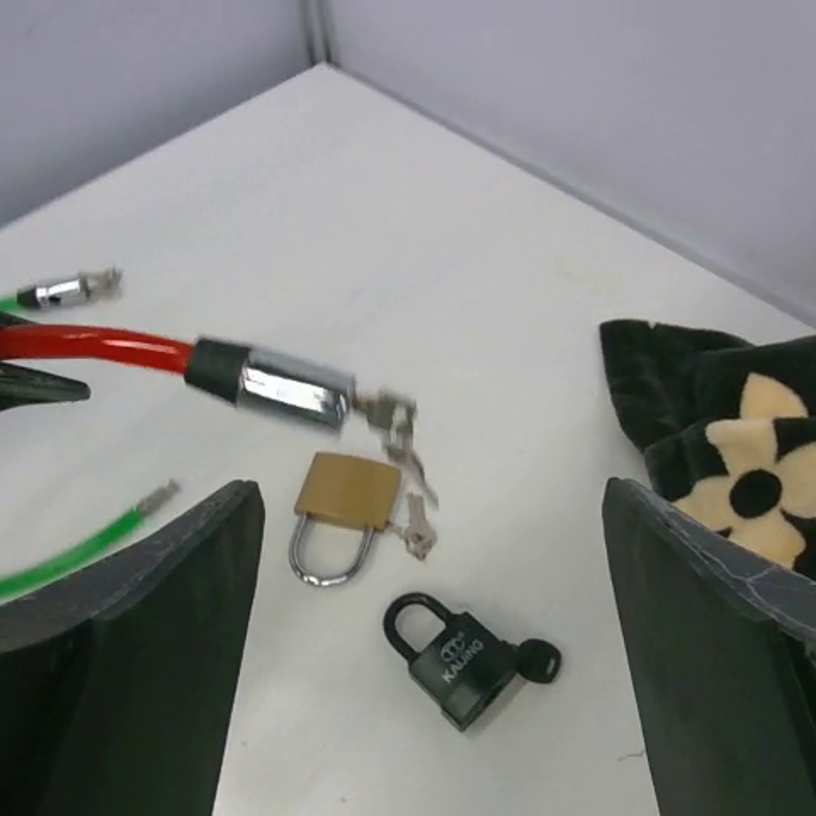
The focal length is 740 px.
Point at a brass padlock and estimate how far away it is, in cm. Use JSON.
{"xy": [352, 485], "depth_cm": 53.1}
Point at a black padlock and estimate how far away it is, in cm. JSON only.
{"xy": [463, 667], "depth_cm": 44.3}
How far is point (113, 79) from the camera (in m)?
0.762
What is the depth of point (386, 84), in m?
0.890
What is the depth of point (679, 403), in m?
0.543
